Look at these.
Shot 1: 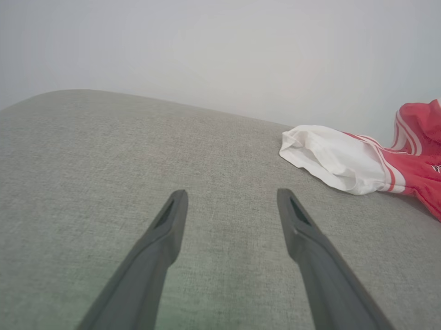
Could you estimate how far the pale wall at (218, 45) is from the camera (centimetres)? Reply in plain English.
From the lens, the pale wall at (218, 45) is about 45.9 centimeters away.
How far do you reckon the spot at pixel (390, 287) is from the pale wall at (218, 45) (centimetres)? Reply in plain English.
Straight-line distance, the spot at pixel (390, 287) to the pale wall at (218, 45): 47.2 centimeters.
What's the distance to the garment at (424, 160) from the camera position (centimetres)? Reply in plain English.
The photo places the garment at (424, 160) at a depth of 25.0 centimeters.
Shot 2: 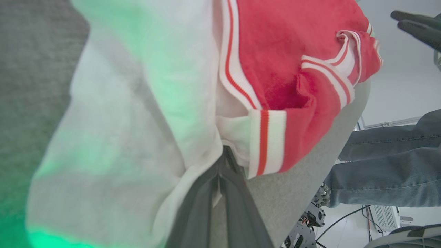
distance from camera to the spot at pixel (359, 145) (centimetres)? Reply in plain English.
Looking through the camera, the spot at pixel (359, 145) is about 66.6 centimeters away.
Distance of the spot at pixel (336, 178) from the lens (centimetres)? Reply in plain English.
The camera is separated from the spot at pixel (336, 178) by 55.9 centimeters.
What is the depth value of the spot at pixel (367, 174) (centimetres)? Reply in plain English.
The distance between the camera and the spot at pixel (367, 174) comes out to 51.3 centimeters.
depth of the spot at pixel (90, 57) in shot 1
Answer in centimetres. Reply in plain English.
Seen from the camera, the spot at pixel (90, 57) in shot 1 lies at a depth of 49.1 centimeters.
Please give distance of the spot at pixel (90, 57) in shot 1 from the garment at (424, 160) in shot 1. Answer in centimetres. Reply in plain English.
As the crow flies, the spot at pixel (90, 57) in shot 1 to the garment at (424, 160) in shot 1 is 61.8 centimeters.
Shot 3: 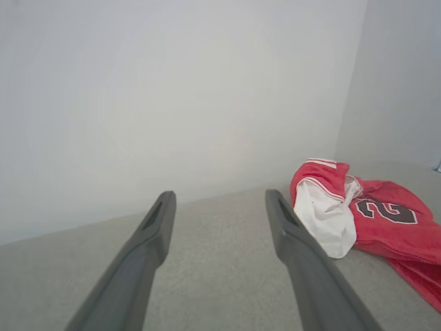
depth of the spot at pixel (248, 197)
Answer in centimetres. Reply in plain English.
The distance from the camera to the spot at pixel (248, 197) is 43.4 centimeters.
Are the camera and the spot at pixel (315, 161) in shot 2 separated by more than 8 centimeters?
Yes
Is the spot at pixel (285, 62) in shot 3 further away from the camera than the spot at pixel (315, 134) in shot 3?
No
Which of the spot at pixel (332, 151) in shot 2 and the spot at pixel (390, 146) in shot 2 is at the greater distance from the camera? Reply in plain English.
Out of the spot at pixel (332, 151) in shot 2 and the spot at pixel (390, 146) in shot 2, the one further from the camera is the spot at pixel (390, 146) in shot 2.
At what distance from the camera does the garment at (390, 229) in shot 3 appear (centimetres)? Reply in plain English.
The garment at (390, 229) in shot 3 appears at a camera distance of 29.1 centimeters.
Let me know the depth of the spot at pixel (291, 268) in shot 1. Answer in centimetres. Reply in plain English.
The scene depth at the spot at pixel (291, 268) in shot 1 is 15.2 centimeters.
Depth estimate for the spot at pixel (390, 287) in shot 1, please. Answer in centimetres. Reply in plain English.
The estimated depth of the spot at pixel (390, 287) in shot 1 from the camera is 14.8 centimeters.
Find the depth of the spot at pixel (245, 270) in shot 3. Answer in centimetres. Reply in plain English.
As far as I can tell, the spot at pixel (245, 270) in shot 3 is 27.0 centimeters from the camera.
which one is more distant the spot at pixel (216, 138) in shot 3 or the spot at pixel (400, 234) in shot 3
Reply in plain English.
Of the spot at pixel (216, 138) in shot 3 and the spot at pixel (400, 234) in shot 3, the one sitting further away is the spot at pixel (216, 138) in shot 3.
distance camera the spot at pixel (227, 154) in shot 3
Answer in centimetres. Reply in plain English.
The distance from the camera to the spot at pixel (227, 154) in shot 3 is 61.7 centimeters.
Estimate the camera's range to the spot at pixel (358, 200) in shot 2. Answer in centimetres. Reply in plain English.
Seen from the camera, the spot at pixel (358, 200) in shot 2 lies at a depth of 52.5 centimeters.
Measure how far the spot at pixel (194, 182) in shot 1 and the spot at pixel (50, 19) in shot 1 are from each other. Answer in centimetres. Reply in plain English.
Between the spot at pixel (194, 182) in shot 1 and the spot at pixel (50, 19) in shot 1, the distance is 49.2 centimeters.
